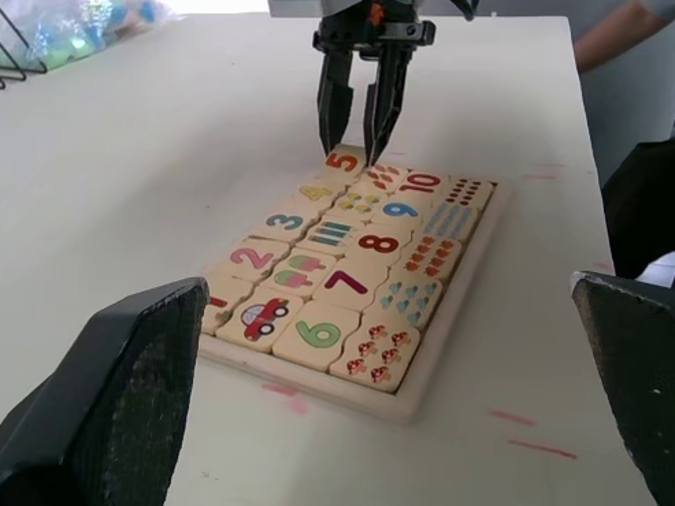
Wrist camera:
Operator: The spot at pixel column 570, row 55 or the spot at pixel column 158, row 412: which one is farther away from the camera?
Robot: The spot at pixel column 570, row 55
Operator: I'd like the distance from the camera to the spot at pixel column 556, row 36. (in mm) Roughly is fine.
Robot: ~632 millimeters
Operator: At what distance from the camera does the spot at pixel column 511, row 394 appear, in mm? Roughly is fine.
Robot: ~206 millimeters
